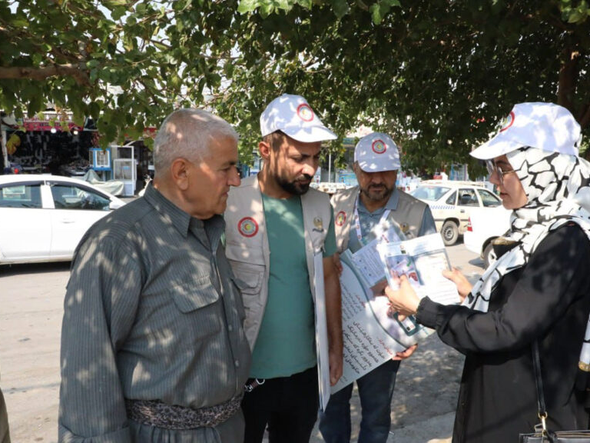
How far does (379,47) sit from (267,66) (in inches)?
80.3

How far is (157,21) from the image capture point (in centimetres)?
314

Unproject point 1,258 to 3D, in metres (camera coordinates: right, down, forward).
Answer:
(-4.86, 0.62, 8.85)

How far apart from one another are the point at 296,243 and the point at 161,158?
79 cm

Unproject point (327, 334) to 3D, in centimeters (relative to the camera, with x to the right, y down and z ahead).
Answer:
(16, 54, 252)

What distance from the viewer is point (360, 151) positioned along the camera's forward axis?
123 inches

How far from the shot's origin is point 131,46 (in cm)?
315

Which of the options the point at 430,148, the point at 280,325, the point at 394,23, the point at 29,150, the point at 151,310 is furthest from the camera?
the point at 29,150

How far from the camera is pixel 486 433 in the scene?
1.85m

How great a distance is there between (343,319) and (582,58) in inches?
157

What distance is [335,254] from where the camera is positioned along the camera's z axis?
2453 millimetres

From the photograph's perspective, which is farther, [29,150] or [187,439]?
[29,150]

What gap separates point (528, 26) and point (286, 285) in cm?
271

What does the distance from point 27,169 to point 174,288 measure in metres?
21.1

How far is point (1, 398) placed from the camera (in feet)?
8.16

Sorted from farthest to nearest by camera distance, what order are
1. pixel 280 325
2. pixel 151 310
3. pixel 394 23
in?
pixel 394 23 > pixel 280 325 > pixel 151 310

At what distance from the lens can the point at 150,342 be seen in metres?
1.57

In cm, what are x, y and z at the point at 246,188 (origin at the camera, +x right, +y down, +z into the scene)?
(-22, -15, 235)

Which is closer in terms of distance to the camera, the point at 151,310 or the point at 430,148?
the point at 151,310

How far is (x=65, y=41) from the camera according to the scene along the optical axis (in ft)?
10.5

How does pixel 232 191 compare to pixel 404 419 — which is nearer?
pixel 232 191

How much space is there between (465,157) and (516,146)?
3.25 meters

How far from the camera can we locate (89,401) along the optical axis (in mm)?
1462
